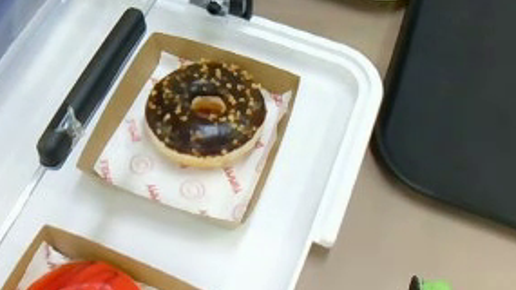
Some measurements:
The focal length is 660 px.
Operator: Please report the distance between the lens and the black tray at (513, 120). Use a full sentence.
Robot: In this image, the depth of the black tray at (513, 120) is roughly 53.3 cm.
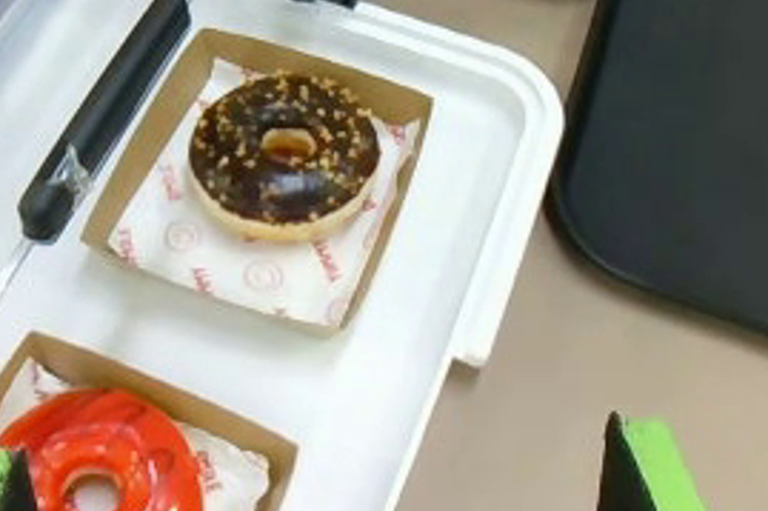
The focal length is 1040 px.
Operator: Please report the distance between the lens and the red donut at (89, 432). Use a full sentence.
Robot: In this image, the depth of the red donut at (89, 432) is roughly 41.1 cm.
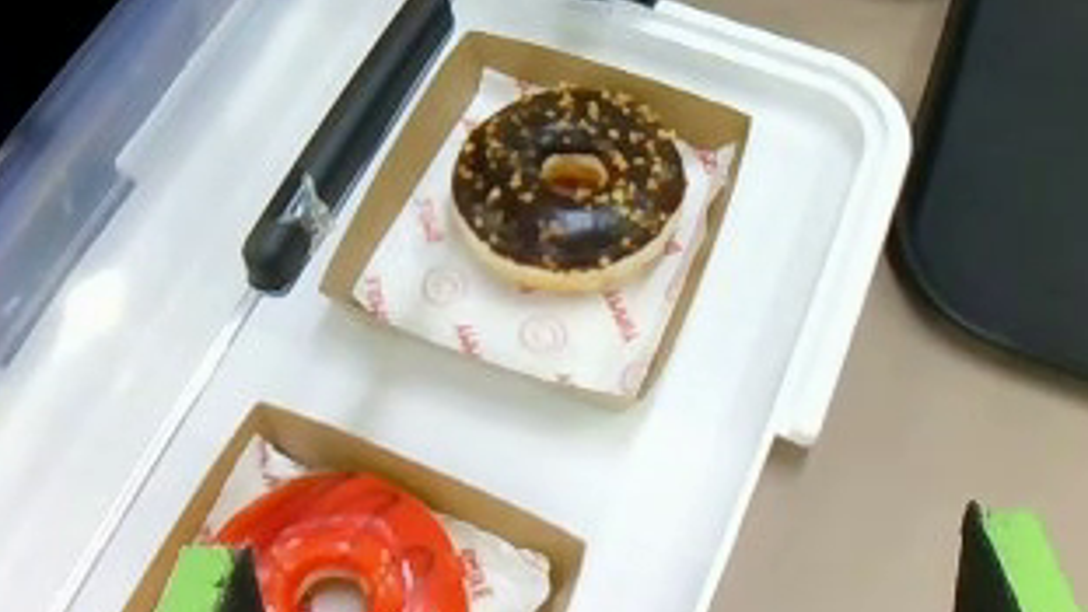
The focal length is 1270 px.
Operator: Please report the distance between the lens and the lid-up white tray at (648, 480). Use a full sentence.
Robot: In this image, the depth of the lid-up white tray at (648, 480) is roughly 45.6 cm.
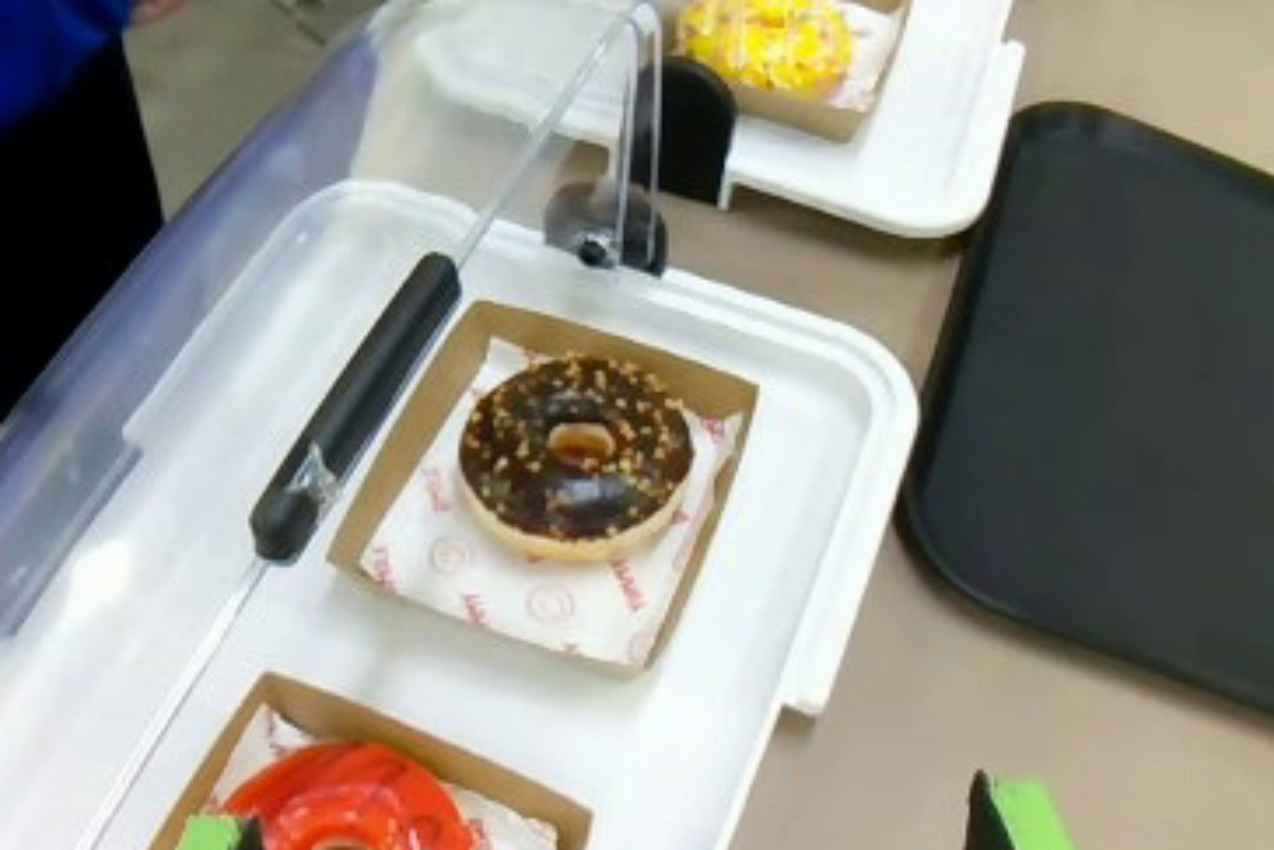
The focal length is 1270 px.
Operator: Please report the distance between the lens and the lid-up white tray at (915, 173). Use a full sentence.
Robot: In this image, the depth of the lid-up white tray at (915, 173) is roughly 63.3 cm.
